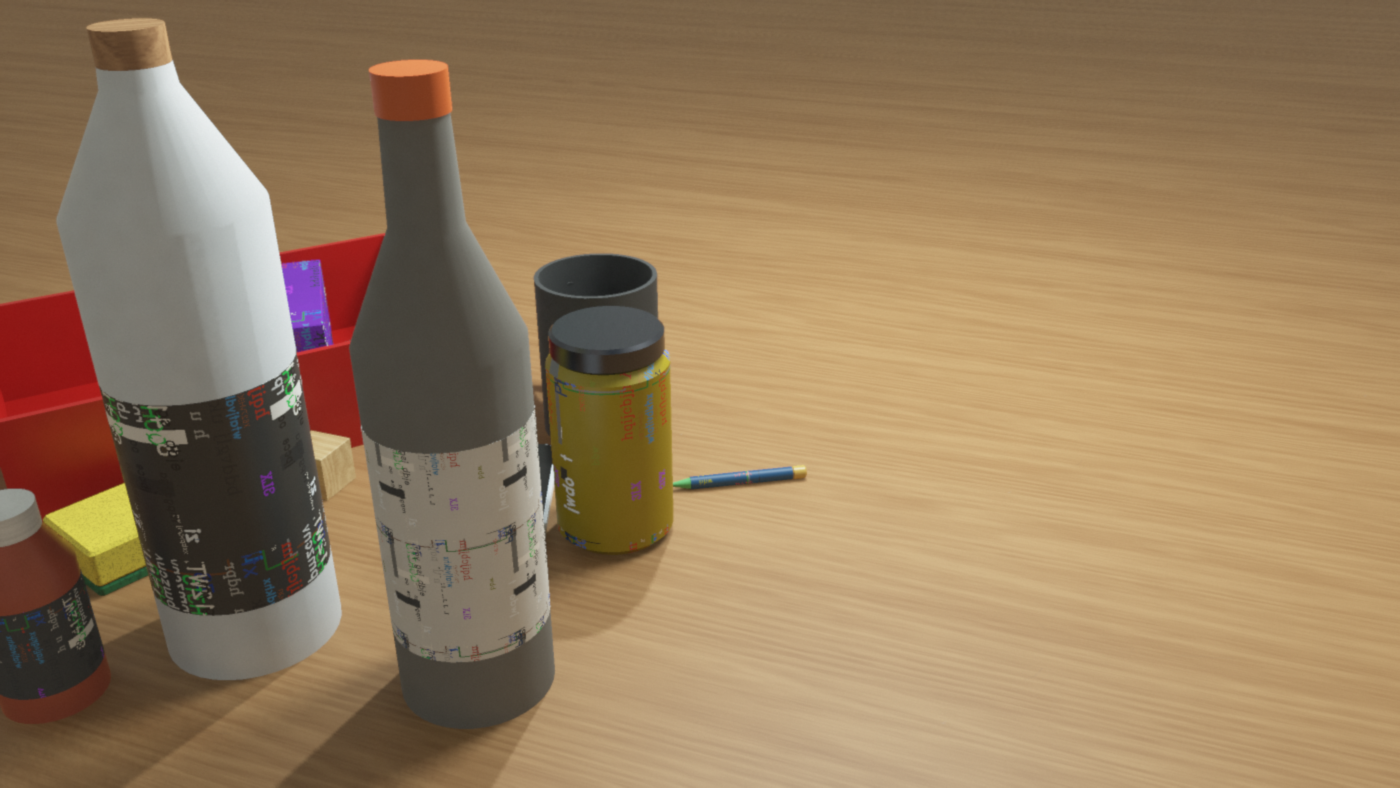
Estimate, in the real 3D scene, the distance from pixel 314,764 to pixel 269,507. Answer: 121 mm
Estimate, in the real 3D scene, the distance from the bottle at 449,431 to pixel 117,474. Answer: 350 mm
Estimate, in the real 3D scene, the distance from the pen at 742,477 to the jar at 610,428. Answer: 136 mm
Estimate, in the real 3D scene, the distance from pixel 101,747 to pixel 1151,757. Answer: 486 mm
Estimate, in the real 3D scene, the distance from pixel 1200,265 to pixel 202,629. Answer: 901 mm
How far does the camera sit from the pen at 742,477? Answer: 763 mm
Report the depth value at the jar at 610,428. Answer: 655 mm
